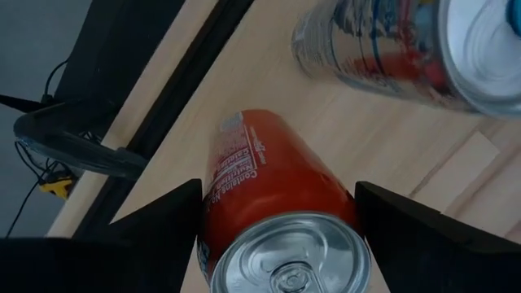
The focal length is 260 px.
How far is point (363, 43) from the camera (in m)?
0.087
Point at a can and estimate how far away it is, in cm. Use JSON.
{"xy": [281, 244], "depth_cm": 8.0}
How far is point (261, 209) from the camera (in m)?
0.078
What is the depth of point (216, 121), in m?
0.190
